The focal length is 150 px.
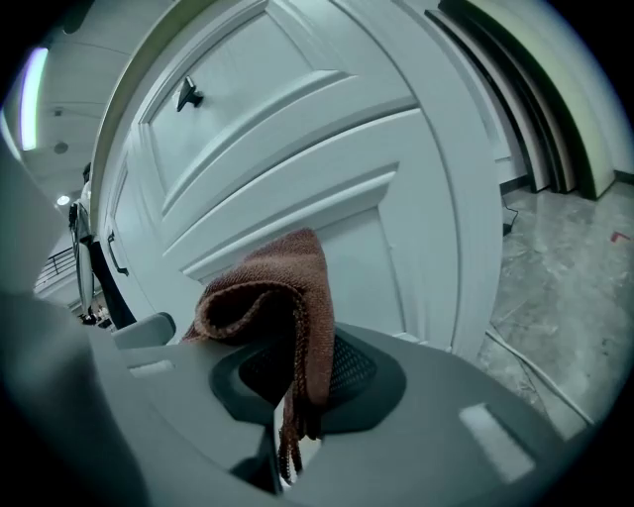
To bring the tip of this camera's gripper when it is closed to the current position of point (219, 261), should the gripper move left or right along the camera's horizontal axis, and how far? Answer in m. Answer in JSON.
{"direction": "left", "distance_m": 0.085}

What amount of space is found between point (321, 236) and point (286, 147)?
6.6 cm

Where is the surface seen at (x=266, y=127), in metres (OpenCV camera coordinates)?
(-0.034, -0.084, 0.084)

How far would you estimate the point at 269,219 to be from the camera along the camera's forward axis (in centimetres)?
10.4

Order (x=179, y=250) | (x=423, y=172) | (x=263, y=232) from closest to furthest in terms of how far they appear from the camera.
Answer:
(x=423, y=172), (x=263, y=232), (x=179, y=250)

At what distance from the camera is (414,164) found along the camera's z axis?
76 millimetres

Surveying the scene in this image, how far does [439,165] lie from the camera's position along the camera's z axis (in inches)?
2.83

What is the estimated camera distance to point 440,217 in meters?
0.083

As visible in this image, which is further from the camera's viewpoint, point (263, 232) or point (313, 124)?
point (263, 232)

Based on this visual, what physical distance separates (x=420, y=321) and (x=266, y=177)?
171mm

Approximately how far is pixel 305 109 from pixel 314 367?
159 mm

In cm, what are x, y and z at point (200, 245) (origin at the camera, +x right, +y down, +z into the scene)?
(-11.3, -0.3, 12.4)

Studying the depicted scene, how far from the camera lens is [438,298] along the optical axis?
10.0cm

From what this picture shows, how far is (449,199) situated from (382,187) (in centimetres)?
4.8

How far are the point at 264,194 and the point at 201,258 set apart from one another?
3.89 inches

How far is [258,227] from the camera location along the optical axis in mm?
108

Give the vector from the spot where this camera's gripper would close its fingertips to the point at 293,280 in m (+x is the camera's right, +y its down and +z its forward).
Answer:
(-0.006, -0.035, -0.026)

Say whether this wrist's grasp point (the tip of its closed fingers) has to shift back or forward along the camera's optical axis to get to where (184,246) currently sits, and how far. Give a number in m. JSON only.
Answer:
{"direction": "forward", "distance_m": 0.023}

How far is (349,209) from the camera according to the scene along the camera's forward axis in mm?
94

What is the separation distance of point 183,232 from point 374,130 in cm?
19.4

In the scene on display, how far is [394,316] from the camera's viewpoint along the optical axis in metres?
0.119

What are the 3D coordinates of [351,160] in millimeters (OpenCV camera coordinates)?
(21, -53, 82)

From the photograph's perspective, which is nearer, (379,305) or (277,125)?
(277,125)

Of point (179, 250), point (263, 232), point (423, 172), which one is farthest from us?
point (179, 250)

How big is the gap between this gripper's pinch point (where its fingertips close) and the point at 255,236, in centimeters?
7.4

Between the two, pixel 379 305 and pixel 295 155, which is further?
pixel 379 305

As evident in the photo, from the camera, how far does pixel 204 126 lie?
0.094 meters
